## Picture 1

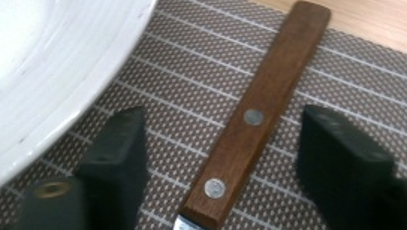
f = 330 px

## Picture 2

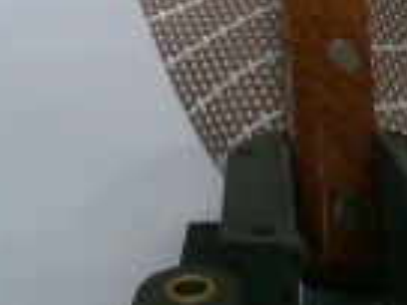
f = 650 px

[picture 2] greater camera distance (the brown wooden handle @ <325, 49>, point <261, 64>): point <261, 64>
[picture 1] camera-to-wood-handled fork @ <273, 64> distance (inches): 4.7
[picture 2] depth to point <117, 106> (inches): 5.1
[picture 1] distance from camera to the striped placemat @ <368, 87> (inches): 5.0
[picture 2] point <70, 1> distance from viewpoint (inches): 5.7
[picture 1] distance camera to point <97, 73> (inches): 3.2
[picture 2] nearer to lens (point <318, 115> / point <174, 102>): point <318, 115>
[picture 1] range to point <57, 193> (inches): 2.6
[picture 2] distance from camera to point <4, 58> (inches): 5.4
